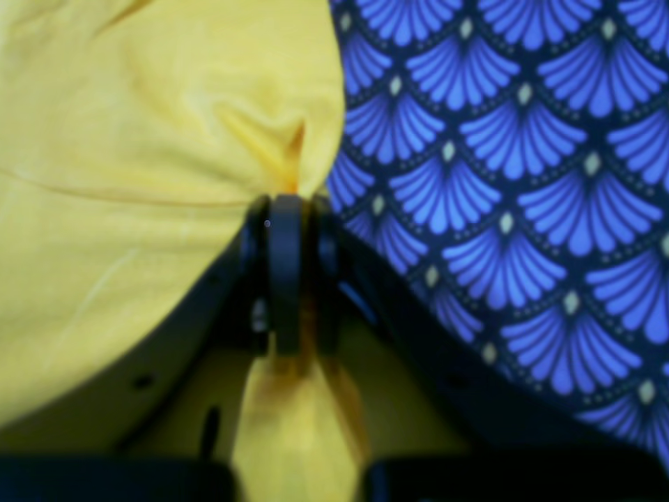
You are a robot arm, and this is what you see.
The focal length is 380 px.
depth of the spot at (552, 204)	12.0 centimetres
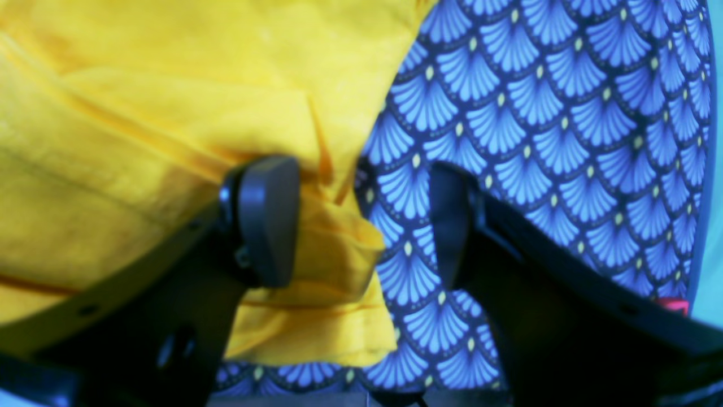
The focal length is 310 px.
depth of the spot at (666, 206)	17.5 centimetres
